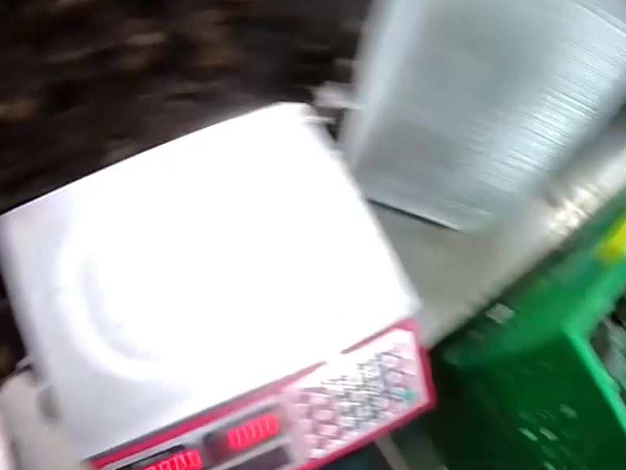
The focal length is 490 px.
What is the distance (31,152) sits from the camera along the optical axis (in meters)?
0.449

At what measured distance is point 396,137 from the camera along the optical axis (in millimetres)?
507

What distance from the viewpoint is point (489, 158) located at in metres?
0.456

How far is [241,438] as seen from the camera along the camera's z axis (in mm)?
376

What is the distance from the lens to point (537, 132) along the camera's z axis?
40.3 centimetres

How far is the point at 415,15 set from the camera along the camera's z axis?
41.0 cm

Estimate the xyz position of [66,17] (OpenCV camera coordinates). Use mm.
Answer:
(-232, -217, 400)

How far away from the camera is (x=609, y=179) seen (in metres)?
0.663

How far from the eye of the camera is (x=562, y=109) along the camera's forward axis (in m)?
0.370

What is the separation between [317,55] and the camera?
59.5 cm

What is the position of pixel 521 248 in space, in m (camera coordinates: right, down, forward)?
(0.279, 0.015, 0.614)

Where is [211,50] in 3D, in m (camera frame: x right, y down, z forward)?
(-0.107, -0.203, 0.503)
